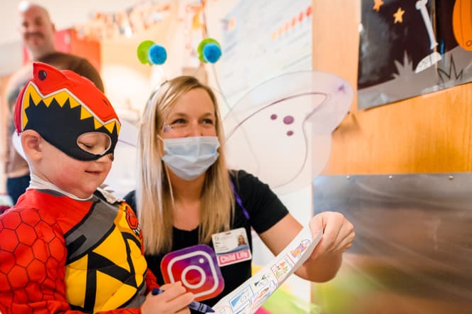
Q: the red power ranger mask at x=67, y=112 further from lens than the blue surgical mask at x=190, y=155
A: no
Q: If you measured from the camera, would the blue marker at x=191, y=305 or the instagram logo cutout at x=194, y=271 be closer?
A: the blue marker
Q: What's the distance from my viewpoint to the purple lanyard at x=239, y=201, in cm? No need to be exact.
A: about 119 cm
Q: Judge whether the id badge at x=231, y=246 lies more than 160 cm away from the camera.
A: no
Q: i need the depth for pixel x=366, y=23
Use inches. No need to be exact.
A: about 47 in
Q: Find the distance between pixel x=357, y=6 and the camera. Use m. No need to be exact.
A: about 1.21 m
